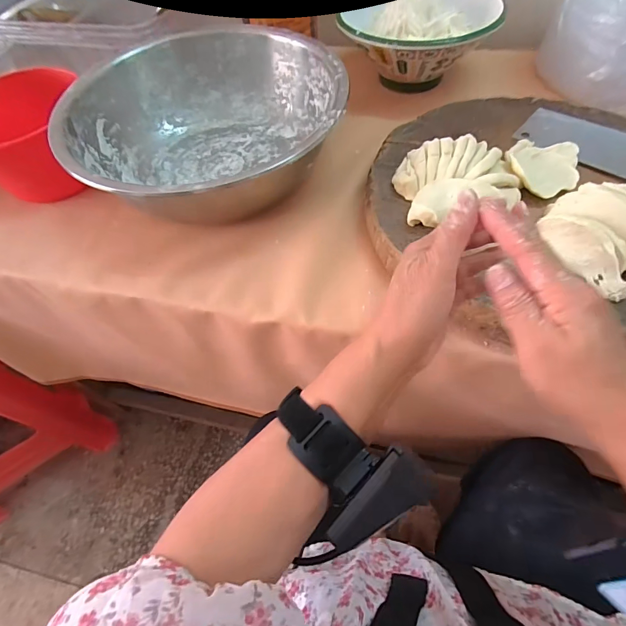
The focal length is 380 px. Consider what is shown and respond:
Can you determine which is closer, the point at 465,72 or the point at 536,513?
the point at 536,513

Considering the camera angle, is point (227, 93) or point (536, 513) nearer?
point (536, 513)

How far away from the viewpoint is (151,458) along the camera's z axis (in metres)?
1.008

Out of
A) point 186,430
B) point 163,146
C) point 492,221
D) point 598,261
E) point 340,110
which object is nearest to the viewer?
point 492,221

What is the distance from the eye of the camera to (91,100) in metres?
0.489

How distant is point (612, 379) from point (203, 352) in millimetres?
438

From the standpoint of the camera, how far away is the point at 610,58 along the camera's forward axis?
48.6cm

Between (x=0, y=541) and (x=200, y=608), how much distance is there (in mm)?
1133

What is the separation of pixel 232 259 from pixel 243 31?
34.7 cm

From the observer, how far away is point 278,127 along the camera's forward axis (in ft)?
1.865

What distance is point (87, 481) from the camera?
3.271 ft

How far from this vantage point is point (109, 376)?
710 mm

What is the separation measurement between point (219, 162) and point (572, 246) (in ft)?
1.474

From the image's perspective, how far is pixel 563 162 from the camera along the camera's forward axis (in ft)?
1.325

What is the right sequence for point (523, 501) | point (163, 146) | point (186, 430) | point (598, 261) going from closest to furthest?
point (598, 261), point (523, 501), point (163, 146), point (186, 430)

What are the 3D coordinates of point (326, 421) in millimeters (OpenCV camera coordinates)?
(8, 68, 233)

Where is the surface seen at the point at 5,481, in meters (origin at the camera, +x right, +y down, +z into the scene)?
(-0.788, 0.430, 0.961)

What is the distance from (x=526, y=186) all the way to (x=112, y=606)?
471 mm

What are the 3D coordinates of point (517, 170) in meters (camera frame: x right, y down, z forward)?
(0.214, -0.149, 0.393)

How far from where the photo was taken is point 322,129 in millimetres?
389

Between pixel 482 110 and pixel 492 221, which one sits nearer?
pixel 492 221

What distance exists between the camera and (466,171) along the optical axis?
39.2 centimetres

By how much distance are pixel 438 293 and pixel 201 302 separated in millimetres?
269
